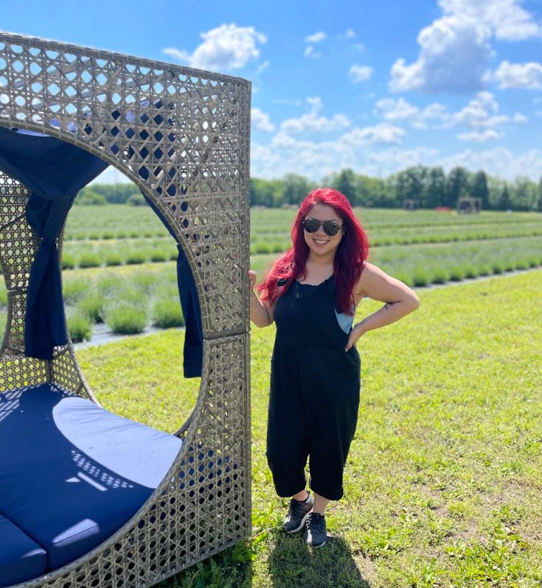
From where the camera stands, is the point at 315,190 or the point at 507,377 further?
the point at 507,377

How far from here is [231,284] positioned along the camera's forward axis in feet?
10.4

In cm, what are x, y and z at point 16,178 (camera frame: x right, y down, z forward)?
(-142, -65, 332)

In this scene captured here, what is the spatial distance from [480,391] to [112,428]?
12.7 feet

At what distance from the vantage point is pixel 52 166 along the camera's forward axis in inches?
135

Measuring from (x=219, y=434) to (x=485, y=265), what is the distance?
14.4 metres

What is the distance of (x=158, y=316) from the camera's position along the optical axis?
9.32 meters

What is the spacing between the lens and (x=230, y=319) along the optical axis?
320 cm

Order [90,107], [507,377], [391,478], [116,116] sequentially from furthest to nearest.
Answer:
[507,377] → [391,478] → [116,116] → [90,107]

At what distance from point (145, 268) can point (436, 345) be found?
9743 millimetres

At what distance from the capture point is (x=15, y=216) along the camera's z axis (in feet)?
15.3

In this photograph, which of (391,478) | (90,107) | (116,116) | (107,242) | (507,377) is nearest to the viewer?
(90,107)

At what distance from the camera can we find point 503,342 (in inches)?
318

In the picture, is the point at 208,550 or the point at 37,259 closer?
the point at 208,550

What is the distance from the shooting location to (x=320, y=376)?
3.07m

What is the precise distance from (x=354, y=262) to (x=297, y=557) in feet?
5.48

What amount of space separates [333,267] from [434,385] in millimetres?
3670

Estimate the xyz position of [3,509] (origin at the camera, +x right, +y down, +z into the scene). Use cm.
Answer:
(-134, 108, 298)

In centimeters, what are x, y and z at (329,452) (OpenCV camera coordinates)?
(31, 85, 319)

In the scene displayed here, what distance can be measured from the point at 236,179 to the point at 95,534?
6.13 ft

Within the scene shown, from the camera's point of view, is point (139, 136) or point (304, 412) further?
point (304, 412)

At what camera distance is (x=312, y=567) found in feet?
10.6

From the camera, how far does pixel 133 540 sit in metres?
2.90
